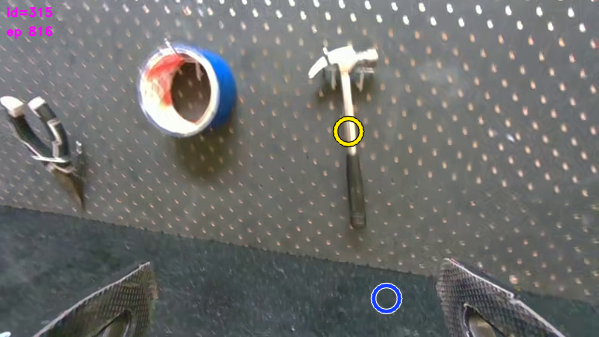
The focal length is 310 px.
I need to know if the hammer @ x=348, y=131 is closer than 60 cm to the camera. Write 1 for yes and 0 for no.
1

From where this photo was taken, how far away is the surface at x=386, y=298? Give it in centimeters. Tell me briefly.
Estimated at 33.9 cm.

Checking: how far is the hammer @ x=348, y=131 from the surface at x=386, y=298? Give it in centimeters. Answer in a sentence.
It comes to 19.0 cm.

